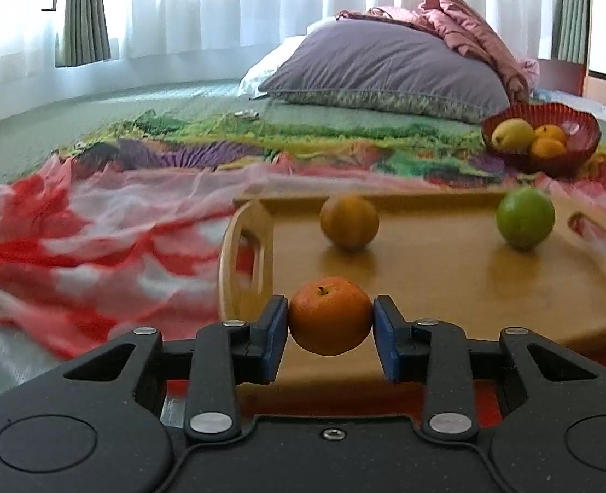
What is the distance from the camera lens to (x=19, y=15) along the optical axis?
1.035 m

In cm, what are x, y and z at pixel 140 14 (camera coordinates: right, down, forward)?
(-72.2, -97.0, 145.0)

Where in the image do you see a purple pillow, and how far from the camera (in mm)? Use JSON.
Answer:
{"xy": [385, 71], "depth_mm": 939}

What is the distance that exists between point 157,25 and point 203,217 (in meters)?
1.496

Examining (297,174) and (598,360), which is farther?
(297,174)

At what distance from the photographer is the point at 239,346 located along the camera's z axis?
105mm

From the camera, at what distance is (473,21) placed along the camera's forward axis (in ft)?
3.242

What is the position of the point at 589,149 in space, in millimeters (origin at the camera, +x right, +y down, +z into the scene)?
(441, -141, 504)

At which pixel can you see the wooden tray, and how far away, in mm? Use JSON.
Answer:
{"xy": [445, 277], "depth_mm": 315}

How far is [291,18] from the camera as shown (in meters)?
1.484

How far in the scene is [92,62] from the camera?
140.7cm

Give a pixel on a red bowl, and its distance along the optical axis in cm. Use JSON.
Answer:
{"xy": [582, 134], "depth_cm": 56.0}

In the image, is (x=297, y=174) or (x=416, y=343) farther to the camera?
(x=297, y=174)

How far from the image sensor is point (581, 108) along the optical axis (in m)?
1.157

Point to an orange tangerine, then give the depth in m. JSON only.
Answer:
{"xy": [330, 317], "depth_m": 0.135}

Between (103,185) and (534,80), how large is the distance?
4.812 ft

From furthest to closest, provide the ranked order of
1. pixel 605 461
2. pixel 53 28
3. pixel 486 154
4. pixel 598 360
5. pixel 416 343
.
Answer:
pixel 53 28 → pixel 486 154 → pixel 598 360 → pixel 416 343 → pixel 605 461

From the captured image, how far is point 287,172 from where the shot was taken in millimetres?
518

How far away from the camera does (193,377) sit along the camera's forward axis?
0.078m

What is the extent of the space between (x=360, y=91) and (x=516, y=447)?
1.008 m

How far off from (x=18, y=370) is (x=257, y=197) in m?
0.284

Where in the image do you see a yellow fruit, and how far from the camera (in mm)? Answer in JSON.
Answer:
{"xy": [513, 133], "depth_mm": 577}
